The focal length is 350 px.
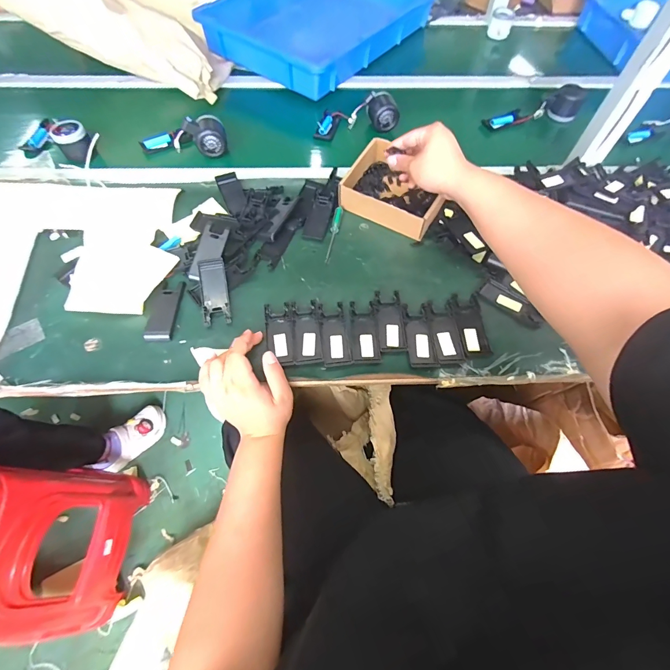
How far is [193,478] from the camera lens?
1.114 m

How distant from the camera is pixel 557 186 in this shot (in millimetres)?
610

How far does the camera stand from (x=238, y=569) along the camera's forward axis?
0.370 meters

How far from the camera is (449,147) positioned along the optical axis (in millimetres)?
482

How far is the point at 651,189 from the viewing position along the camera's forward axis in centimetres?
60.7

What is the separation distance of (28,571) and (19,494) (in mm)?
154

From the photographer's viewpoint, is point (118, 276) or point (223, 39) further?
point (223, 39)

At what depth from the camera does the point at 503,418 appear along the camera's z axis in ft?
2.828

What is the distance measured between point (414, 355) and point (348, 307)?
0.120 metres

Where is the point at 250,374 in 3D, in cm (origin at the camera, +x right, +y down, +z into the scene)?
(-10.6, 4.9, 44.3)

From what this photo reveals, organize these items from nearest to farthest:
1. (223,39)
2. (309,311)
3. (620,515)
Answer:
(620,515), (309,311), (223,39)

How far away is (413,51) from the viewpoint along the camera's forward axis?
1096 millimetres

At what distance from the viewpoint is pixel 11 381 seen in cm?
46.6

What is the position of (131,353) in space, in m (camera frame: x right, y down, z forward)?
(-0.287, 0.026, 0.497)

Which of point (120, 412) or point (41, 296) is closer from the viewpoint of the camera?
point (41, 296)

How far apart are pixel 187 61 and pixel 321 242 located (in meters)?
0.502

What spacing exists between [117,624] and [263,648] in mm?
935

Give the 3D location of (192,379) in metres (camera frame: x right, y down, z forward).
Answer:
(-0.189, 0.060, 0.470)

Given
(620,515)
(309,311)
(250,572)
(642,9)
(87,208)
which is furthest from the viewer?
(642,9)

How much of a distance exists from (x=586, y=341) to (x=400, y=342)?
216 mm

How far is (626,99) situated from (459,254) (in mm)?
357

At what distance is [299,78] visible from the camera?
2.517ft
